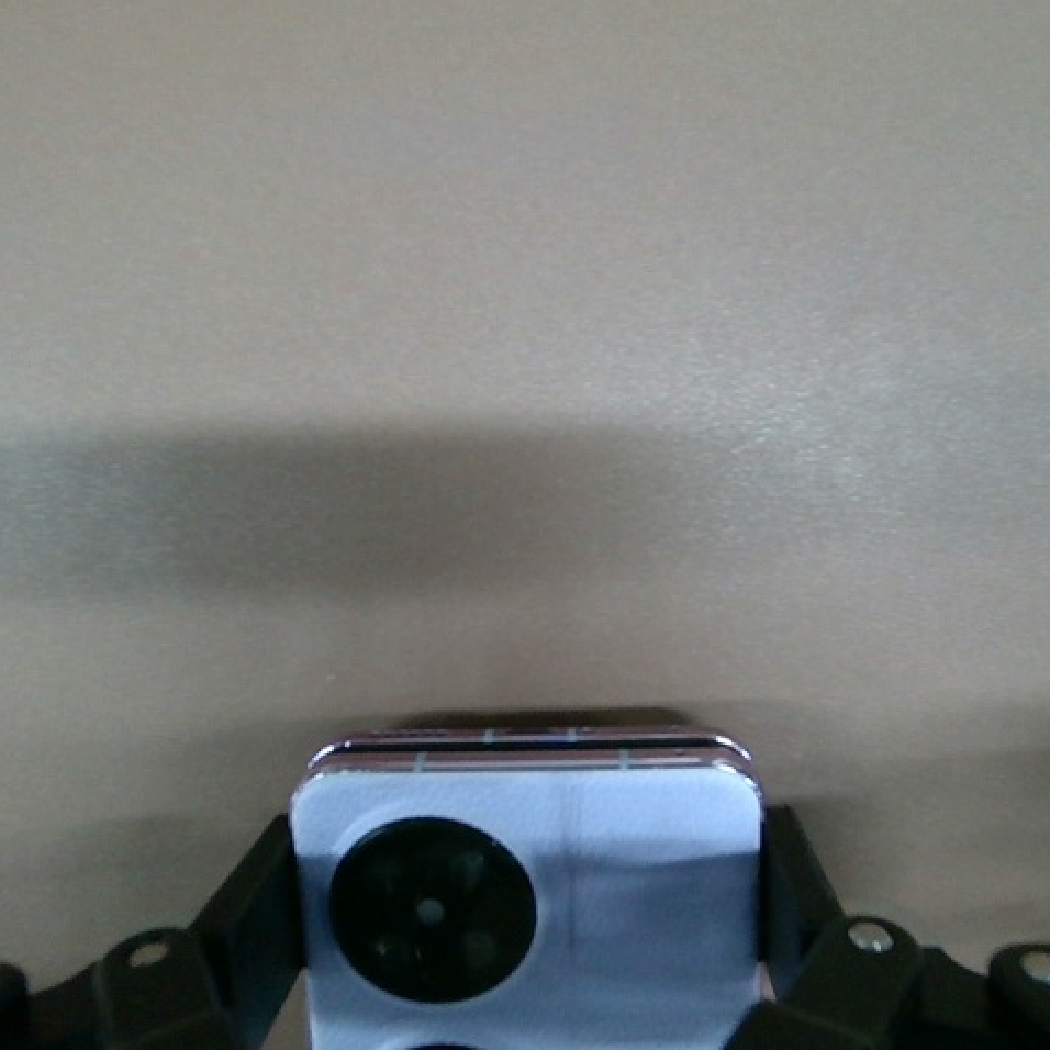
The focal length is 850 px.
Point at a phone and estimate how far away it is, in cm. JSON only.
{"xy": [526, 886], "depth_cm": 13.2}
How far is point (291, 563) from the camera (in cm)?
15.2
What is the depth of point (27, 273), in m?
0.15
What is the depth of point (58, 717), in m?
0.15
